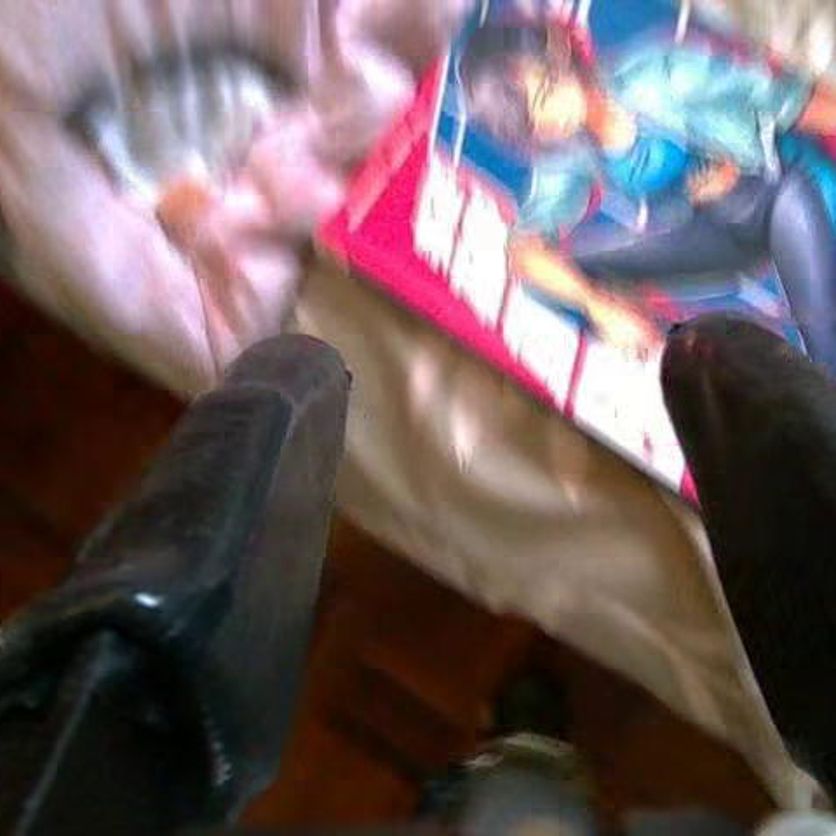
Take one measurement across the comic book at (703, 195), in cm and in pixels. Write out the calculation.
Actual size ≈ 18.1 cm
Opposite edges: (558, 410), (793, 64)
Size in pixels = sqrt((793 - 558)^2 + (410 - 64)^2) = 418 px
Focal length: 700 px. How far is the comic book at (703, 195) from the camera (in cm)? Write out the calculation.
Depth = focal length * actual size / size in pixels = 700 * 18.1 / 418 = 30.3 cm
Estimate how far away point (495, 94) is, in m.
0.284
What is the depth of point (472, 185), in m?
0.281
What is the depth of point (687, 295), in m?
0.278
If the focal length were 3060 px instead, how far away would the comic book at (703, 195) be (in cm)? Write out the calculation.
Depth = focal length * actual size / size in pixels = 3060 * 18.1 / 418 = 132.5 cm
